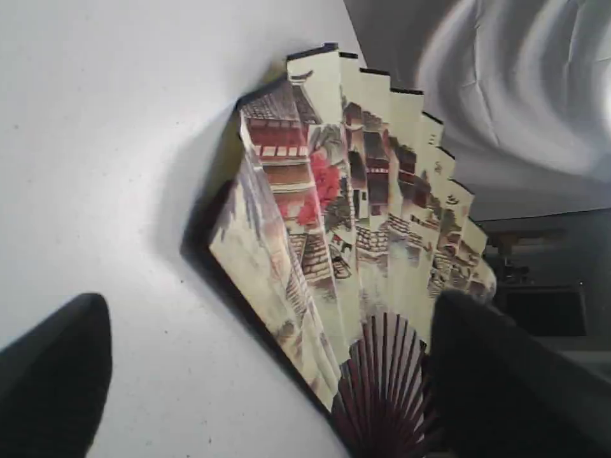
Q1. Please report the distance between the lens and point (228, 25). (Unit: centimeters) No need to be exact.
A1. About 26cm

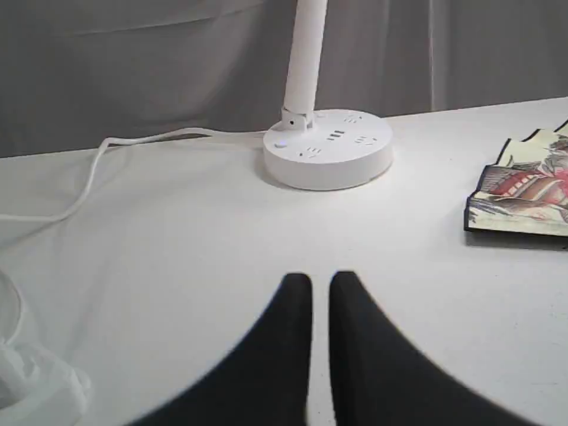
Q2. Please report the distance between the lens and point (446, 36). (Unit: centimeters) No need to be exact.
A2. About 122cm

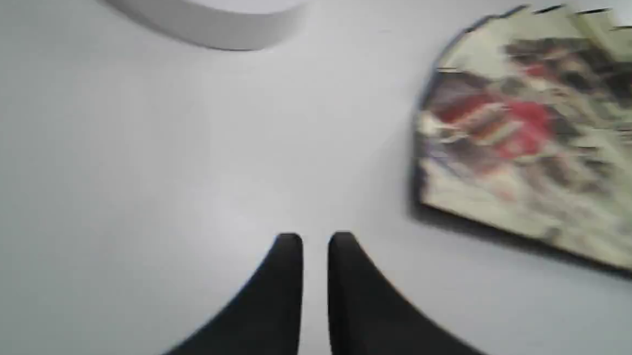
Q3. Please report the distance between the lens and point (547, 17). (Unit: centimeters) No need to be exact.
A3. About 47cm

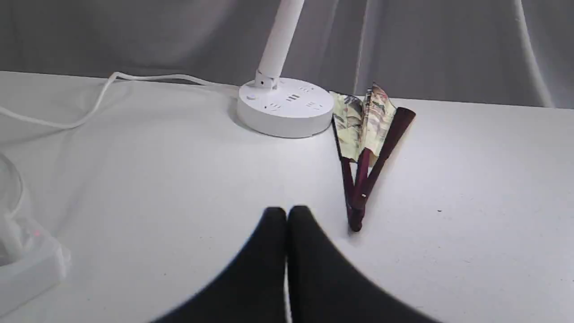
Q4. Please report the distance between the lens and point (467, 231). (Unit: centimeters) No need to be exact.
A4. About 41cm

